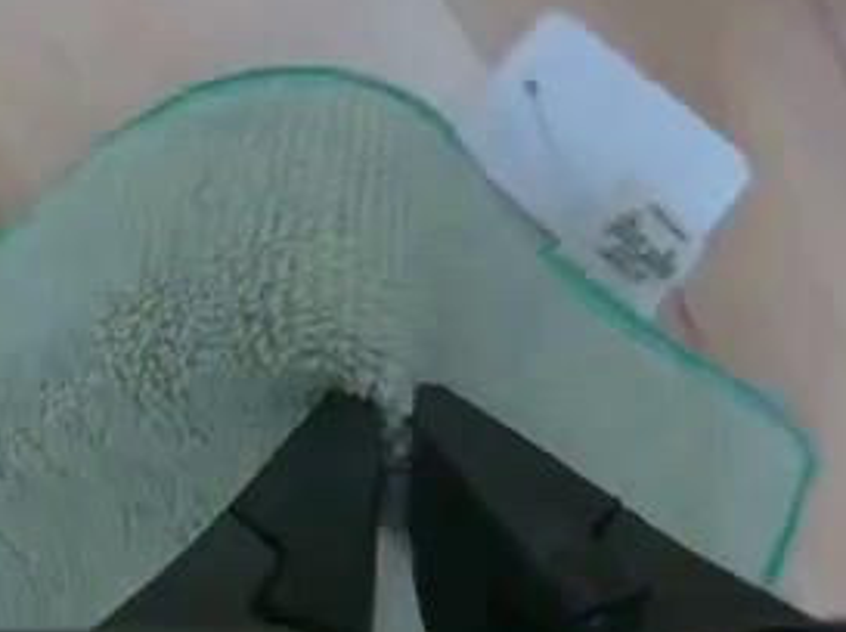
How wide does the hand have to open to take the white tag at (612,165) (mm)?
roughly 35 millimetres
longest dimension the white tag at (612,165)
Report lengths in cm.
roughly 5.2 centimetres
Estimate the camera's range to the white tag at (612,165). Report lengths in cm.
roughly 18.9 centimetres
